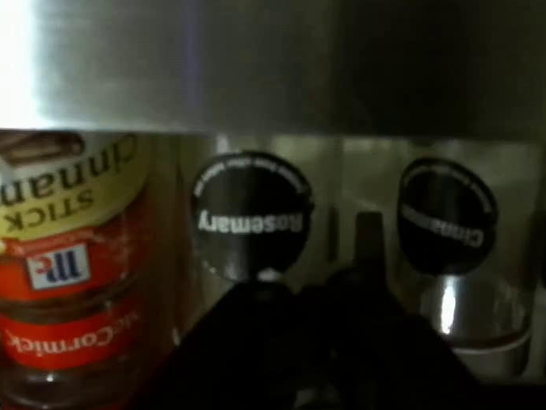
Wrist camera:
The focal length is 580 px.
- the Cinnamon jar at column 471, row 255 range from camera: 136 millimetres
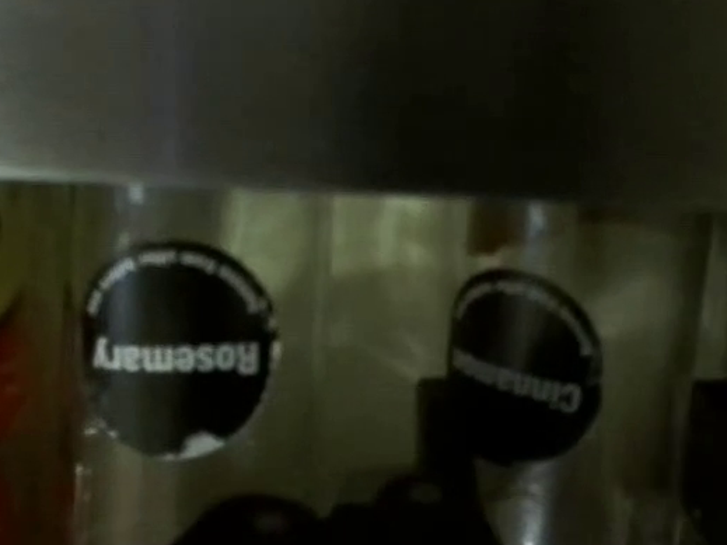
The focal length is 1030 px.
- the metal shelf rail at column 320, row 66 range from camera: 111 millimetres
